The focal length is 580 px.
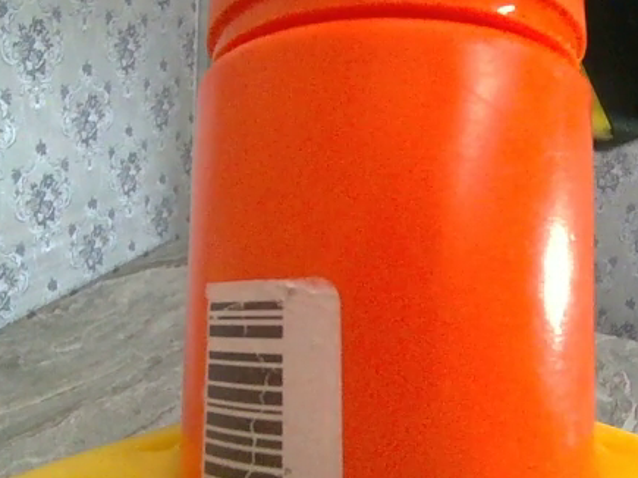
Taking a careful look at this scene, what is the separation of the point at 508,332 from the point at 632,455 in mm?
31

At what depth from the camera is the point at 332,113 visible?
0.181ft

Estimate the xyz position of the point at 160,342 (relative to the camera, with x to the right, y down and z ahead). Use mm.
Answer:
(-136, 89, 512)

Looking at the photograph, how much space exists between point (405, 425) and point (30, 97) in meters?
0.528

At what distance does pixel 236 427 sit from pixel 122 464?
24 millimetres

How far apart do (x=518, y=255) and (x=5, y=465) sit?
15.79 inches

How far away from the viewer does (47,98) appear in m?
0.515

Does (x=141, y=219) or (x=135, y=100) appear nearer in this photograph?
(x=135, y=100)

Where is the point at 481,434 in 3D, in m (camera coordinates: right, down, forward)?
(0.015, 0.018, 0.053)

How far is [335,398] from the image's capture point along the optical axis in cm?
5.3

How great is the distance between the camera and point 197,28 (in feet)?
2.296

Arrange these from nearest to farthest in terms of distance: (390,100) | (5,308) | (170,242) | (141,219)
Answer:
(390,100), (5,308), (141,219), (170,242)

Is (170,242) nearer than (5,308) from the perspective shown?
No

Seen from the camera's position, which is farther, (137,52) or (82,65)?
(137,52)

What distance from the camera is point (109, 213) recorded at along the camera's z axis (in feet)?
2.033

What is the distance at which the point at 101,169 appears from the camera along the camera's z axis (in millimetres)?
597

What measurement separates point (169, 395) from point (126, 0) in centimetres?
38.5

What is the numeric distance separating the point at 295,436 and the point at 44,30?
1.751 feet

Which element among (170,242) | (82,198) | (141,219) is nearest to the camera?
(82,198)

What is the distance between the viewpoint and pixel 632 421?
1.485ft

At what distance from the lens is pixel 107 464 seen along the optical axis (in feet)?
0.239

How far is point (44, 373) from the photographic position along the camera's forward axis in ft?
1.508

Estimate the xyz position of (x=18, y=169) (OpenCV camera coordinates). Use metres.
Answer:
(-0.249, -0.058, 0.502)
